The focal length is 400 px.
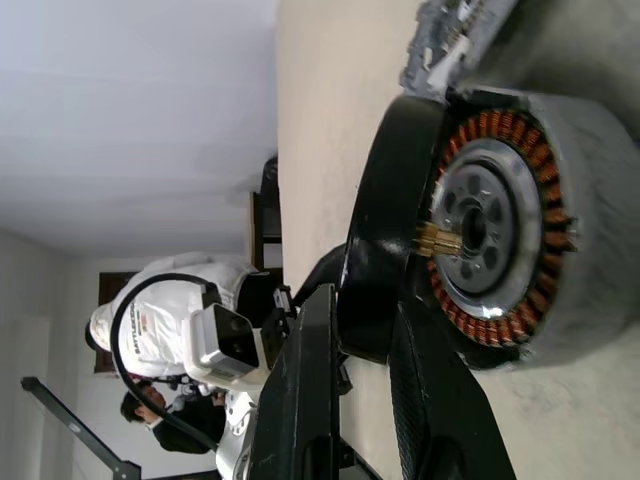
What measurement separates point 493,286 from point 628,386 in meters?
0.043

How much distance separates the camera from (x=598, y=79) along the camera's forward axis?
12.0 cm

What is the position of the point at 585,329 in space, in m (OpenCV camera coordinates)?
(0.068, 0.023, 0.097)

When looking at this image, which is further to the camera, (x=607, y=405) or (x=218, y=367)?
(x=218, y=367)

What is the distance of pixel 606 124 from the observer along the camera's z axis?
101 mm

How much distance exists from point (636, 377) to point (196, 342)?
0.226 metres

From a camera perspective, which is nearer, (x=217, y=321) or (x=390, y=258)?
(x=390, y=258)

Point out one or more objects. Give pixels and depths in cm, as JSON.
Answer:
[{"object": "windings", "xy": [520, 250], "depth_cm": 10.5}]

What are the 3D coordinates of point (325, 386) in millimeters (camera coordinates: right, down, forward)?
(2, 25, 66)

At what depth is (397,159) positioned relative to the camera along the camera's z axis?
3.80 inches

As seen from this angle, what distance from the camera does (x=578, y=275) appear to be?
92 mm

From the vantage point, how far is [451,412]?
0.064 metres

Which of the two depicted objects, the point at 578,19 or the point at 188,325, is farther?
the point at 188,325

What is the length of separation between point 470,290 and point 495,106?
0.052 metres

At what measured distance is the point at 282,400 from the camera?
2.57 inches

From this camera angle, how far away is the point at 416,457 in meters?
0.063

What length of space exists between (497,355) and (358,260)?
50 millimetres

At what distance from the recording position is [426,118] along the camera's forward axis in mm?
102
